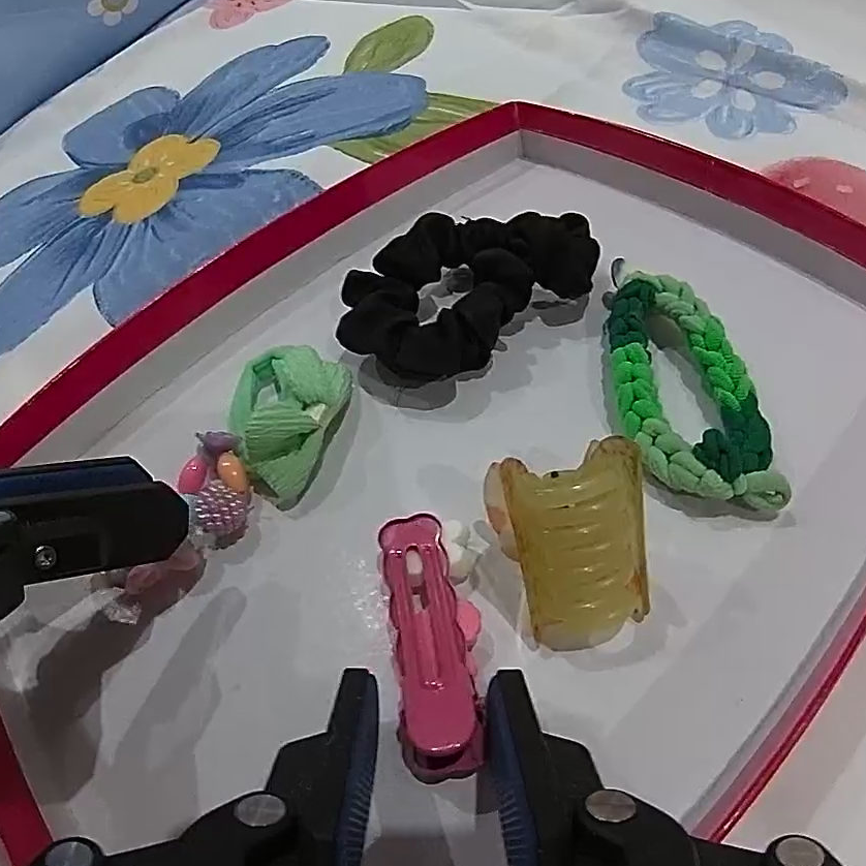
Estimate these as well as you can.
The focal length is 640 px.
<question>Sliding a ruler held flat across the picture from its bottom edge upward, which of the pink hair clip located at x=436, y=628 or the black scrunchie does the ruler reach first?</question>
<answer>the pink hair clip</answer>
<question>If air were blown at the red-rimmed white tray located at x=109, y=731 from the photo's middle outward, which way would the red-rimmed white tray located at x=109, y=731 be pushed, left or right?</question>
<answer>left</answer>
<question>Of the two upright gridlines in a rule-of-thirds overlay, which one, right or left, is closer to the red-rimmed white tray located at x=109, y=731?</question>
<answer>left</answer>
